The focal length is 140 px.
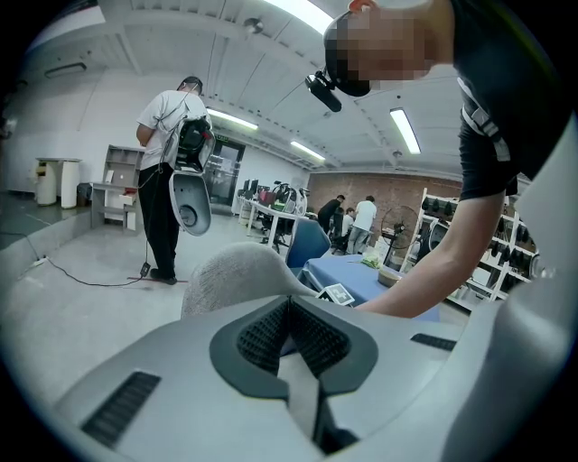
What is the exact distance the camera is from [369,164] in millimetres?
4151

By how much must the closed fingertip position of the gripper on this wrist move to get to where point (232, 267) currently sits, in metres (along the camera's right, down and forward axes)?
(-0.123, 0.029, 0.153)

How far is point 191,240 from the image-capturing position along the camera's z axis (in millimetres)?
2023

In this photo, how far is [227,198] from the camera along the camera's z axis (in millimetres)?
4867

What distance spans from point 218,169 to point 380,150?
5.293 meters

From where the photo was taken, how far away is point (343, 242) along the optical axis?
11.080 feet

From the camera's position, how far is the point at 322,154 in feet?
13.846

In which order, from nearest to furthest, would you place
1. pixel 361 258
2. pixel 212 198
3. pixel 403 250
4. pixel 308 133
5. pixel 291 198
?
pixel 361 258 < pixel 291 198 < pixel 403 250 < pixel 308 133 < pixel 212 198

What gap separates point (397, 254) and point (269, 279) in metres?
3.971

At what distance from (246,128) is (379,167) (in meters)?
4.560

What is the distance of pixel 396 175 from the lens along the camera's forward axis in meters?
3.381

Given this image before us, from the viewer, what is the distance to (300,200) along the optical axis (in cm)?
219.6

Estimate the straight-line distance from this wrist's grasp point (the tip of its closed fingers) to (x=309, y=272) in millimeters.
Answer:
547

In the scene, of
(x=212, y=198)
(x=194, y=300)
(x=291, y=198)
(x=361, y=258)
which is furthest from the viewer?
(x=212, y=198)

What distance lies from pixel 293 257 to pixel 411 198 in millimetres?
4112

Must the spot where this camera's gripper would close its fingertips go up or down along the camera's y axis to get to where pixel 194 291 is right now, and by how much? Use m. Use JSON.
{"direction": "down", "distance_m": 0.048}

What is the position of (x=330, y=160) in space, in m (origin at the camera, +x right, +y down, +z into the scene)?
(1.535, -2.429, 4.500)

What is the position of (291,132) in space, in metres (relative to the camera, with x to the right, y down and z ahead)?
(0.087, -2.826, 3.556)

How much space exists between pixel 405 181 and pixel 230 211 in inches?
236.12

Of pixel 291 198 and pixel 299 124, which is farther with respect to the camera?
pixel 299 124

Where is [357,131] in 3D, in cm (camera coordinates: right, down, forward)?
(166.2, -233.0, 268.6)

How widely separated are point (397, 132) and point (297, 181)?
3994 mm

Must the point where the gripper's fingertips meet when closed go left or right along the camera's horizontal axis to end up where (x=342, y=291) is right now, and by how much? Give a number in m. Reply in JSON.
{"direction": "right", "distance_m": 0.140}

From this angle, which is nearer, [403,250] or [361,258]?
[361,258]

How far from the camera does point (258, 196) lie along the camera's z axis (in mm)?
2711

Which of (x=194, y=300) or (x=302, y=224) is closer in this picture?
(x=194, y=300)

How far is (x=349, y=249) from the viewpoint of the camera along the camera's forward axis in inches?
123.55
